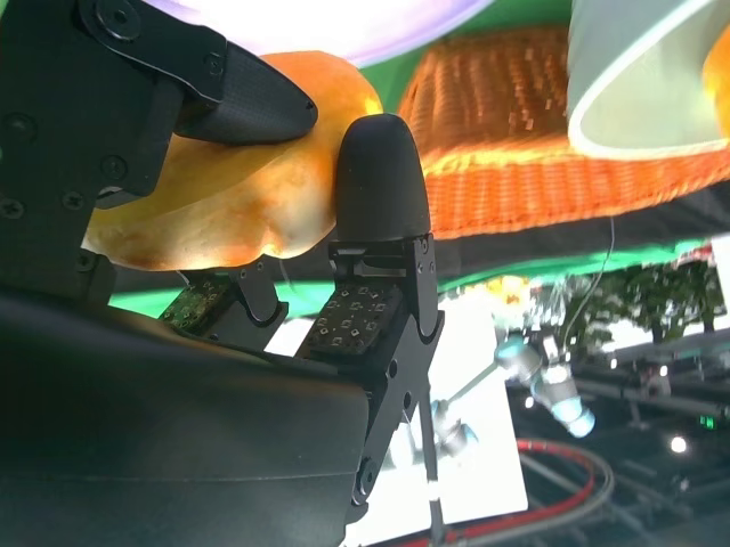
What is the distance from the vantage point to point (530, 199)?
378 mm

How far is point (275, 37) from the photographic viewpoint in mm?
205

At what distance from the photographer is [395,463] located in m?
1.627

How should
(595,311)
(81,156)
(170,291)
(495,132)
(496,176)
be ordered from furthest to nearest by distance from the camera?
(595,311)
(170,291)
(496,176)
(495,132)
(81,156)

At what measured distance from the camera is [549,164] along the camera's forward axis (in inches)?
14.79

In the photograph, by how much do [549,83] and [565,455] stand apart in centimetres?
498.0

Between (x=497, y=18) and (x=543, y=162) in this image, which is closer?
(x=497, y=18)

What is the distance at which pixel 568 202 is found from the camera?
38.8cm

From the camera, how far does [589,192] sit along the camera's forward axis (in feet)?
1.283

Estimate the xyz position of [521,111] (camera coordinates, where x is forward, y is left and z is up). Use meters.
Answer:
(0.222, -0.076, 0.081)

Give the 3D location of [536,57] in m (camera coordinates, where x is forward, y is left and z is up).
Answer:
(0.241, -0.091, 0.118)

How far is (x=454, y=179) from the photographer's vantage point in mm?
355

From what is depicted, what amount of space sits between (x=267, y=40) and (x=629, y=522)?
4.435 m

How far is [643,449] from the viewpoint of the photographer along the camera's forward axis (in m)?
4.287

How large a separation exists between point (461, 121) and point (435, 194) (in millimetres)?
125

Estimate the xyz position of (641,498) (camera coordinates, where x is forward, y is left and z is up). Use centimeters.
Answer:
(371.5, -229.1, -192.0)

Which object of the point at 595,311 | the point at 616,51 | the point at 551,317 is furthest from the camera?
the point at 595,311

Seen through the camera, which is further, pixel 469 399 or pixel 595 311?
pixel 595 311

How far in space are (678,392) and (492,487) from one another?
4203 millimetres

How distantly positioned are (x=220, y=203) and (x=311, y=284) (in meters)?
0.741

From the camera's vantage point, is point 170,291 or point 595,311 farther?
point 595,311

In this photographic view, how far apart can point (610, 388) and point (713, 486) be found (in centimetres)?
165.6

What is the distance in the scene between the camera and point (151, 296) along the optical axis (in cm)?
76.9
